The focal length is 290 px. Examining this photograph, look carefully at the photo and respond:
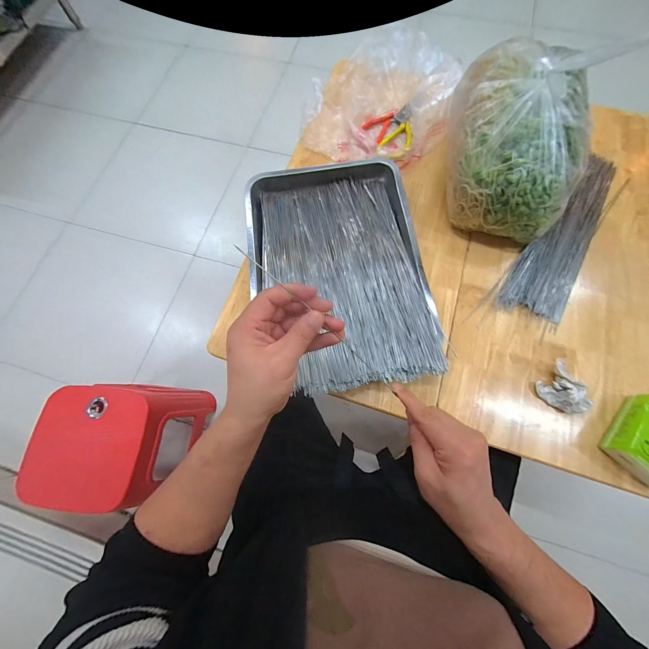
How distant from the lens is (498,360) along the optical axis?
45.4 centimetres

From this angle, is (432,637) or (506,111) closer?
(432,637)

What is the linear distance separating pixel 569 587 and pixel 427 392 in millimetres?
238

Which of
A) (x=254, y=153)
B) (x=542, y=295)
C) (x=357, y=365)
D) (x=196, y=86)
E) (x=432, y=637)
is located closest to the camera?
(x=432, y=637)

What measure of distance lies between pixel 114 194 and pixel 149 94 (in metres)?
0.634

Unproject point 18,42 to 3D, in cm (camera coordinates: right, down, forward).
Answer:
(-136.0, -125.5, 127.0)

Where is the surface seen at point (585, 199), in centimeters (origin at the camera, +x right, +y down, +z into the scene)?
(49.3, -23.6, 54.0)

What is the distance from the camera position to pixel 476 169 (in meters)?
0.440

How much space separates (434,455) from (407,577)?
0.110 metres

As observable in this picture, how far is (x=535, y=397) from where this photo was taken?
0.433 metres

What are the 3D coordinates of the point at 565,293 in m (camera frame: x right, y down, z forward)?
(0.407, -0.053, 0.482)

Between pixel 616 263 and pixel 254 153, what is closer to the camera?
pixel 616 263

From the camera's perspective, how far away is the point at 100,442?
680 mm

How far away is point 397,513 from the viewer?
48.1cm

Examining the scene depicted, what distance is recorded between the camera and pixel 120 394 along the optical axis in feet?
2.302

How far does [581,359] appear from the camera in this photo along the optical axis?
1.471 ft

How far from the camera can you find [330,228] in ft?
1.688

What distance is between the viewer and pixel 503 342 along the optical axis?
464 mm

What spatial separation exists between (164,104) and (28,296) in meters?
1.082

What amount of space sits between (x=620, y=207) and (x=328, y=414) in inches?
33.61

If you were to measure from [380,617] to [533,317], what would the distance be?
45.9 centimetres

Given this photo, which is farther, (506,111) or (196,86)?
(196,86)

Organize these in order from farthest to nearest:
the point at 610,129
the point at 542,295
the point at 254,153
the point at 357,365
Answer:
1. the point at 254,153
2. the point at 610,129
3. the point at 542,295
4. the point at 357,365
